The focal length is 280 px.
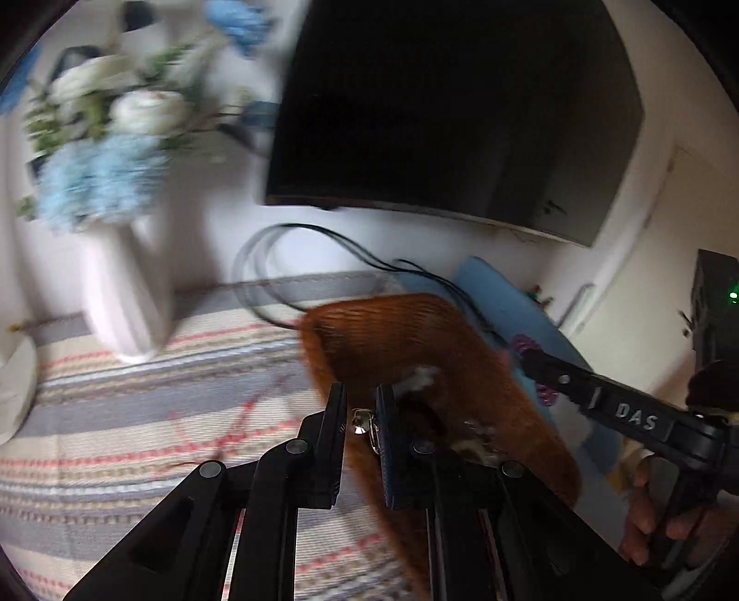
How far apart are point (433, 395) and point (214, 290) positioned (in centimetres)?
29.2

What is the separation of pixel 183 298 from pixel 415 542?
0.347 metres

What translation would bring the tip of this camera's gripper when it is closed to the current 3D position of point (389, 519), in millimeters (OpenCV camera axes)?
(16, 91, 11)

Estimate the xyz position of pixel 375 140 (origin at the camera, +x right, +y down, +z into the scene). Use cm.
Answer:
(1.0, -14.3, 20.2)

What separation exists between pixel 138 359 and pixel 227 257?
165 millimetres

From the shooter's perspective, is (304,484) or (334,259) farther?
(334,259)

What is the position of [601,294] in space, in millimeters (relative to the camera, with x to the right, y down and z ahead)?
(1842, -164, 1630)

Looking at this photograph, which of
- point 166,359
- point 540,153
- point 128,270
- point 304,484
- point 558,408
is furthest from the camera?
point 540,153

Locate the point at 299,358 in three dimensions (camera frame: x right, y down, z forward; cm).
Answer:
(-6.8, 4.6, 29.8)

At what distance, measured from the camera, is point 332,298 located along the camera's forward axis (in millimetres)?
380

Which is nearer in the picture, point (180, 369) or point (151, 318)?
point (151, 318)

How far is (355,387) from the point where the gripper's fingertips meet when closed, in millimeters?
152

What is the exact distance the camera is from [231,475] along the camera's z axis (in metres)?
0.067

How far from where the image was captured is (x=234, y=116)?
0.199m

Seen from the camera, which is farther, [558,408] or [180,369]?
[558,408]

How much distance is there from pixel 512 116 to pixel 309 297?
1.120 ft

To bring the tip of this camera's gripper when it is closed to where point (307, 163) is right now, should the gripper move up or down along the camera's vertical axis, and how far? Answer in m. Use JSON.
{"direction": "up", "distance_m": 0.150}

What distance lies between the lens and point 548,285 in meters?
0.986

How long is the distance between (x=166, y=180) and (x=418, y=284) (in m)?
0.406

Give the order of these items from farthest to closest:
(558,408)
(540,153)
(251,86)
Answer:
1. (540,153)
2. (558,408)
3. (251,86)

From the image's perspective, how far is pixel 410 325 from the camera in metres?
0.336

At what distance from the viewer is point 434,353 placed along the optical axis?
33.5 centimetres

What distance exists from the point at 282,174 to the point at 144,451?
0.847 feet

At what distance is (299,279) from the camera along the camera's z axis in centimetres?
39.0

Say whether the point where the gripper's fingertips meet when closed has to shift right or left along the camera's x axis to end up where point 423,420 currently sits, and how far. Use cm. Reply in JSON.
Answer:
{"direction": "right", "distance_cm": 5.2}

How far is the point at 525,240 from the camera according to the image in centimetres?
64.4

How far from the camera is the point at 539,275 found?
86.2 cm
